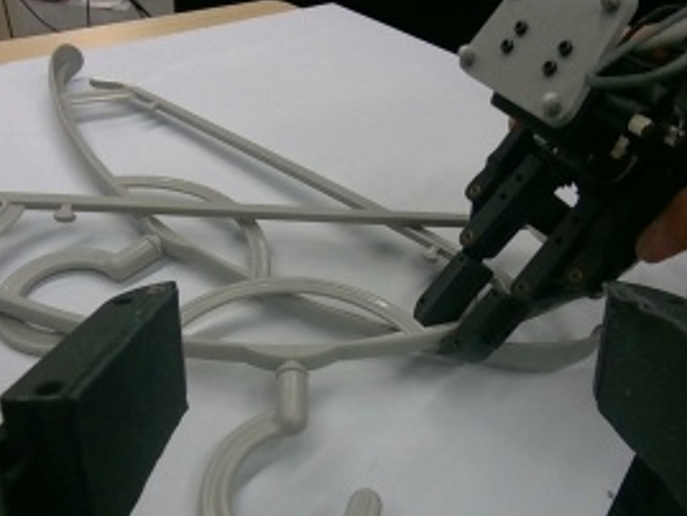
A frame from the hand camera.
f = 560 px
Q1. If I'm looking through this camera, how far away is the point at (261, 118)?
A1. 0.432 m

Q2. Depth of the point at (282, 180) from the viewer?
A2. 0.371 m

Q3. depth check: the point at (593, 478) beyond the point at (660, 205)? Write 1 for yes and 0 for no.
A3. 1

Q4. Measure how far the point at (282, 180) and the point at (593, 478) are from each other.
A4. 0.250 m

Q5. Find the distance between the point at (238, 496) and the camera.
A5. 0.203 m

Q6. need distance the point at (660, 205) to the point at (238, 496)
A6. 0.189 m

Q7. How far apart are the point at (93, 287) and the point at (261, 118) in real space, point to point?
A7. 0.211 m

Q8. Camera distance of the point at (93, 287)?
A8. 0.270 m

